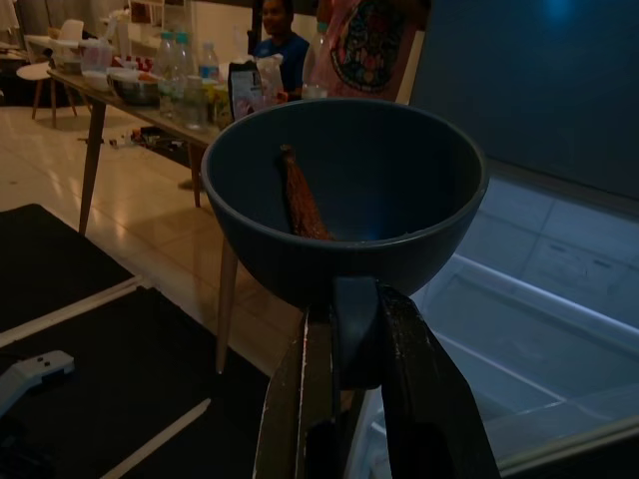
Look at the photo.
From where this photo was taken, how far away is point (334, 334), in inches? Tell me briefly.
The distance from the camera to point (334, 334) is 3.3 in.

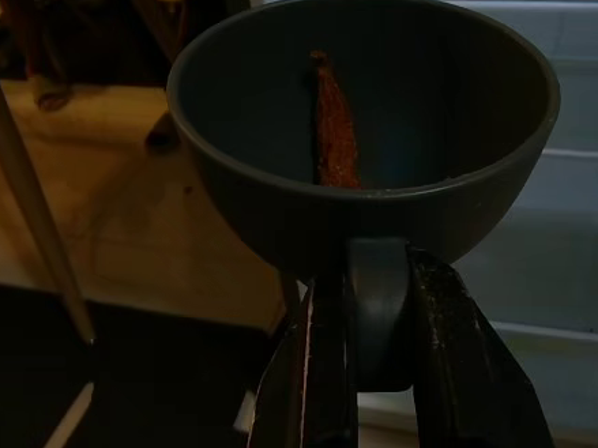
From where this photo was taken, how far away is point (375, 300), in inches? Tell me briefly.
The distance from the camera to point (375, 300) is 3.6 in.

